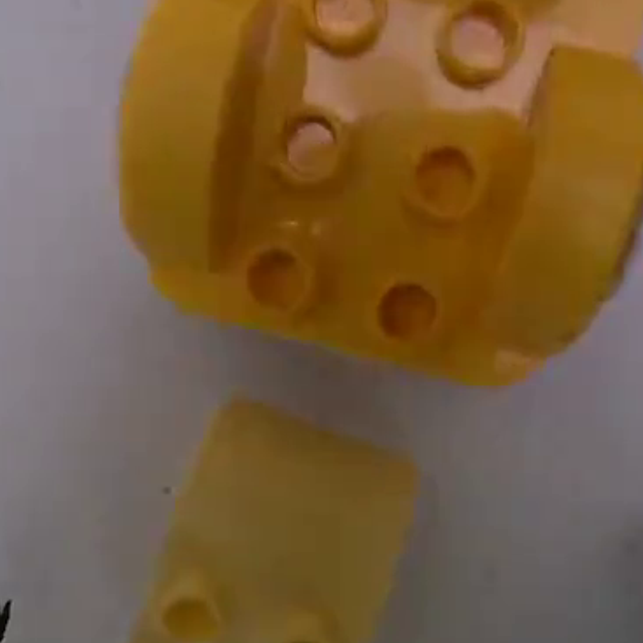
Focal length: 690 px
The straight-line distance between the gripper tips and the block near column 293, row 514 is 0.012 m.
